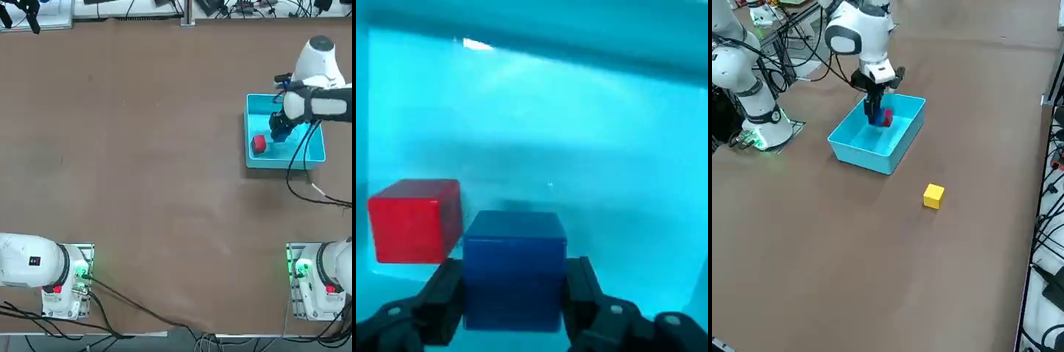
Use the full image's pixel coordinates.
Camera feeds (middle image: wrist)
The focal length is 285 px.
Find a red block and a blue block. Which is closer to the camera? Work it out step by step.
Red block: at (417, 221), depth ≈ 18.6 cm
Blue block: at (514, 271), depth ≈ 12.0 cm
Compare the depths: 12.0 < 18.6
Answer: blue block
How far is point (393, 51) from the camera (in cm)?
20.5
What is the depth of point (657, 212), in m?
0.24
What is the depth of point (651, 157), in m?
0.23
